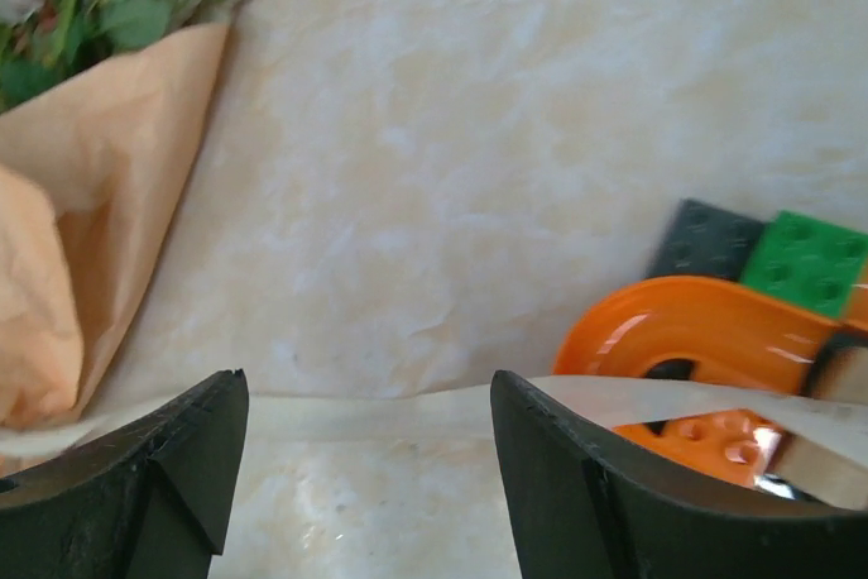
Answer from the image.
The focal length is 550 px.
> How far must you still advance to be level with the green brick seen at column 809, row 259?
55 millimeters.
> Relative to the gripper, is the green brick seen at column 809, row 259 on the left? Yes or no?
No.
